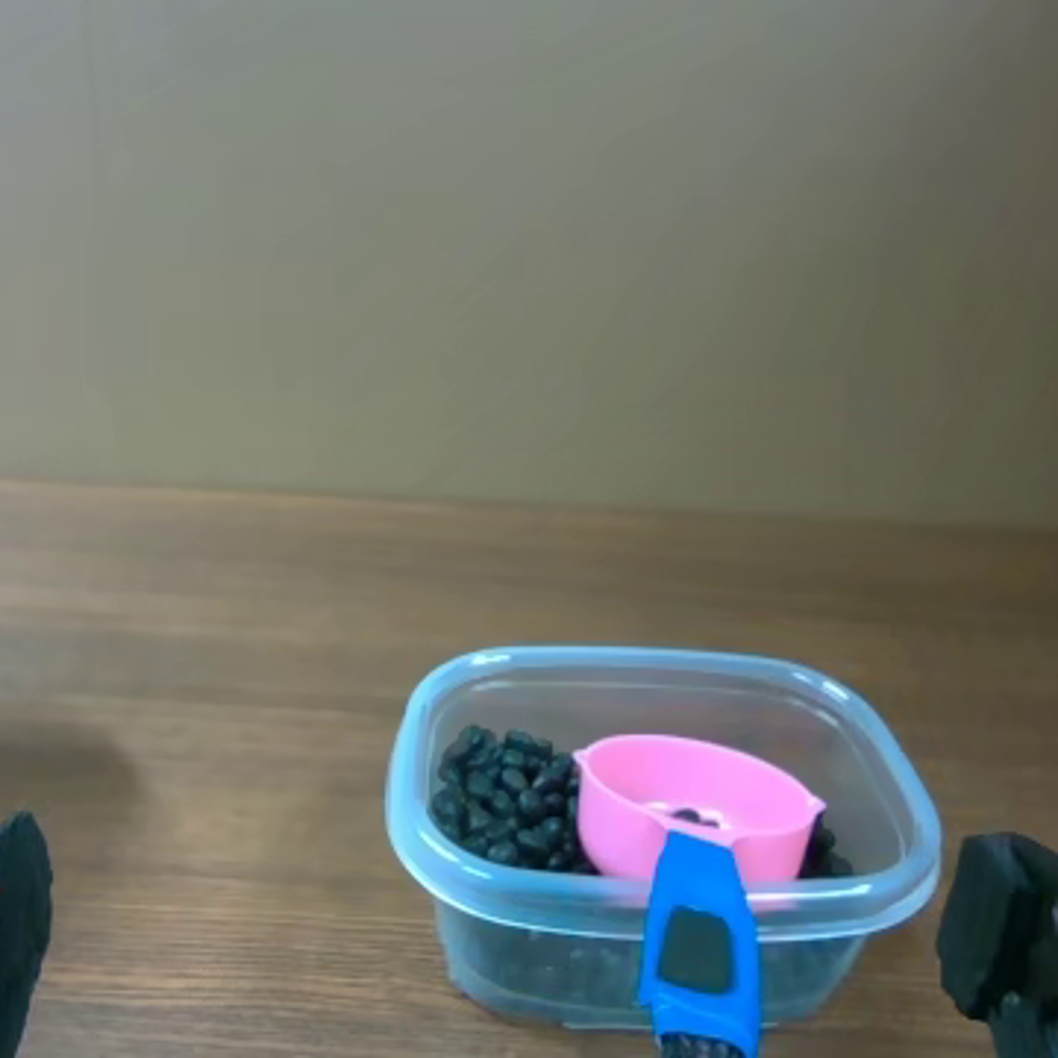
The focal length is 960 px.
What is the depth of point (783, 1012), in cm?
28.5
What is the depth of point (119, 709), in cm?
41.3
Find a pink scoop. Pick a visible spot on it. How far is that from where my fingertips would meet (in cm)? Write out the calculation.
Where the fingertips would meet: pixel (511, 877), depth ≈ 9.5 cm
Pink scoop: pixel (650, 774), depth ≈ 32.1 cm
Forward = object depth - fingertip depth = 32.1 - 9.5 = 22.6 cm
Right of the fingertips ≈ 4.6 cm
Down from the fingertips ≈ 4.8 cm
Distance = √(forward² + right² + down²) = √(22.6² + 4.6² + 4.8²) = 23.6 cm
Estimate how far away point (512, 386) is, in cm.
60.6
